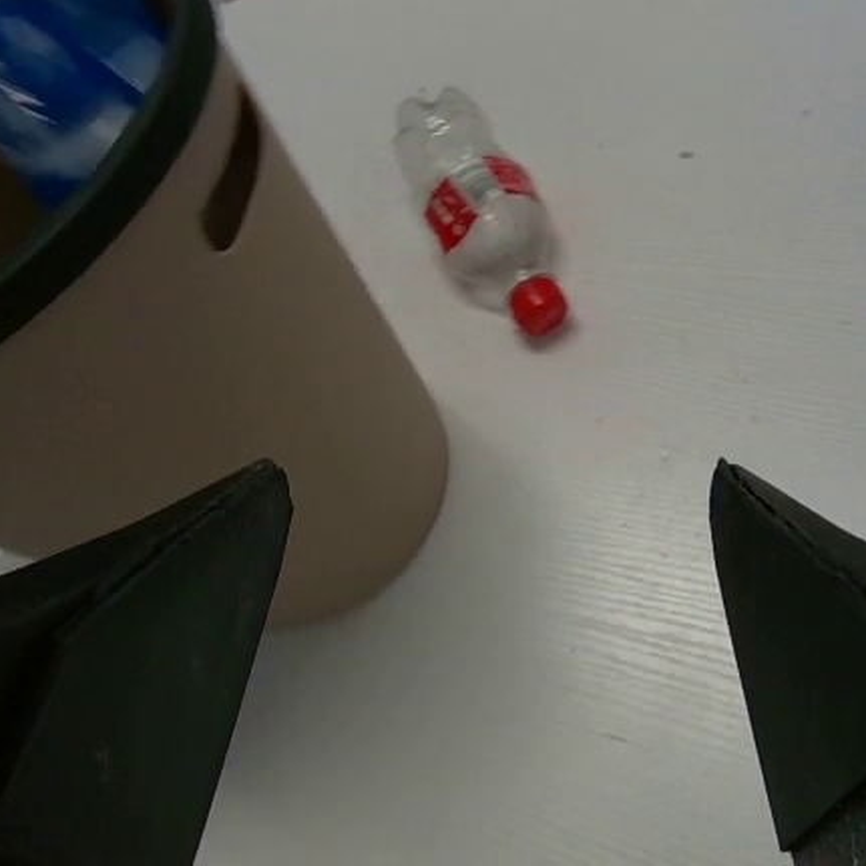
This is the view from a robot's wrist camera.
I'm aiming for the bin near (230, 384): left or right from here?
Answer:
left
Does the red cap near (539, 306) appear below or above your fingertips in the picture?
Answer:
above
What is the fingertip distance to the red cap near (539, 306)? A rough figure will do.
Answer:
approximately 0.27 m
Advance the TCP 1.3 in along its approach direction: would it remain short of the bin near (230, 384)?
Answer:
yep
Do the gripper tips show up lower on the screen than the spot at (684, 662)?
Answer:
nope
